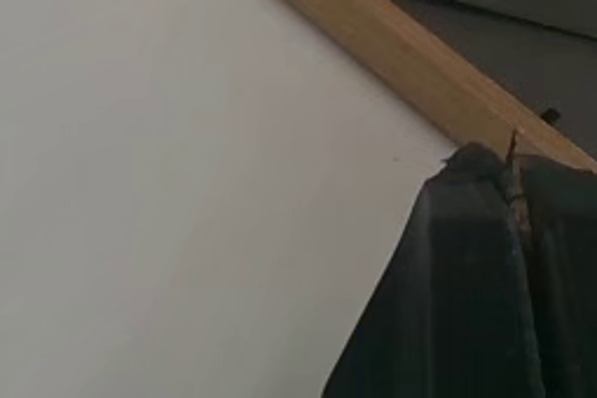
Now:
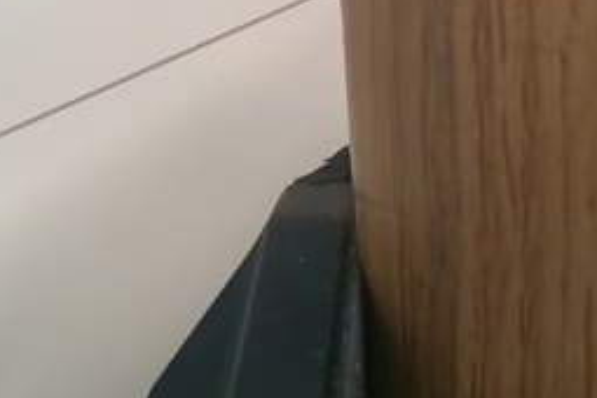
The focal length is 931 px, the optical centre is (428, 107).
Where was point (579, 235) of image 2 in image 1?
moved
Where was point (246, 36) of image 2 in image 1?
out of view
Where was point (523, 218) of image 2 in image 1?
moved
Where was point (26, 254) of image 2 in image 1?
out of view
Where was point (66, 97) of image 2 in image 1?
out of view
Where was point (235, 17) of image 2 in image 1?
out of view
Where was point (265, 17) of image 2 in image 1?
out of view
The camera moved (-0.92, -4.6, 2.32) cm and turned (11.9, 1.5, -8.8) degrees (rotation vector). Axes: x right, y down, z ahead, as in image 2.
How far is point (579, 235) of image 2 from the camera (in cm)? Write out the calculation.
Same point in image 1: it moved, so can't triangulate
Depth by eye ≈ 6.7 cm
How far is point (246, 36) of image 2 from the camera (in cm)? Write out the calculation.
Same point in image 1: out of view, so can't triangulate
Depth by eye ≈ 39.7 cm
